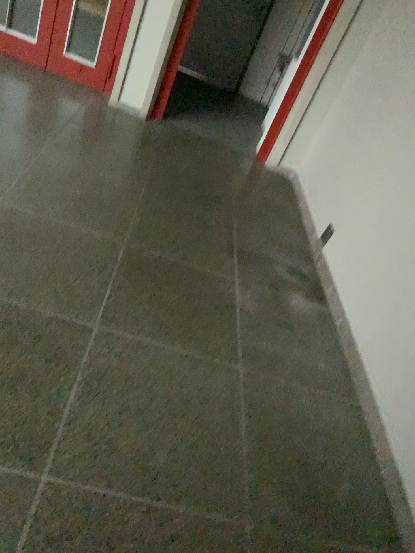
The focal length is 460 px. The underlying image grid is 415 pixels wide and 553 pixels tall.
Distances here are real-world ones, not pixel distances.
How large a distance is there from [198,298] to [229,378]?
506 millimetres

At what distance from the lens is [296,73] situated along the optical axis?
402 cm

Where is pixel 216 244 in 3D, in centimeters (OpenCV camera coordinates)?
(6, -17, 285)

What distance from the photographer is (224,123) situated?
4.92 m

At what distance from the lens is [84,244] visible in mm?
2355

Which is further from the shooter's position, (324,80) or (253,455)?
(324,80)

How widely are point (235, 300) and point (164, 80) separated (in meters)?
2.50

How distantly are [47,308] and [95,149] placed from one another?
5.59ft

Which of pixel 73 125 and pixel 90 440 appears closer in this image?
pixel 90 440

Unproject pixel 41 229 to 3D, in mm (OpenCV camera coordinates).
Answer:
(-840, -211, 2316)

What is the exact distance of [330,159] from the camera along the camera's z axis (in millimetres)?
3672

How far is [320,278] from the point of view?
2959 millimetres

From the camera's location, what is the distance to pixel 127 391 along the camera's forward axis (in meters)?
1.75

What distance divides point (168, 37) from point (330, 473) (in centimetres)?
350

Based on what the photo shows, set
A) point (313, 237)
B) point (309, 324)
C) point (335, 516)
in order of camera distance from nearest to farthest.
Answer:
point (335, 516) < point (309, 324) < point (313, 237)

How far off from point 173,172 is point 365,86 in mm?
1594

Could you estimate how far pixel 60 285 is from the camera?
2.05 metres

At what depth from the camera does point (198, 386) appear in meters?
1.89

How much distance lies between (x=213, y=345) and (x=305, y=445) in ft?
1.90

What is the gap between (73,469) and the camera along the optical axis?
1.43 metres

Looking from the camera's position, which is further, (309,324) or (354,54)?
(354,54)

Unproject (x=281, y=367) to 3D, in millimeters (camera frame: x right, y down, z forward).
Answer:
(353, 461, 2178)

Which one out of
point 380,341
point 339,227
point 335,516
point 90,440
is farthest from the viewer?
point 339,227
